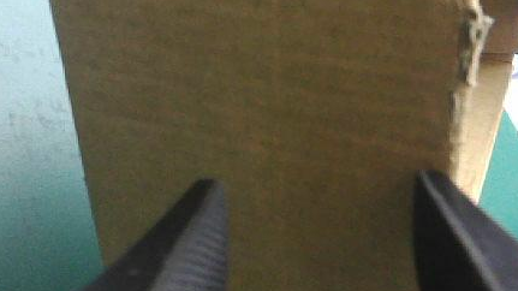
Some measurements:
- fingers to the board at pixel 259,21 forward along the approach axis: 14 mm.
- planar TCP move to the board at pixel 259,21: 13 mm to the left / 38 mm up.
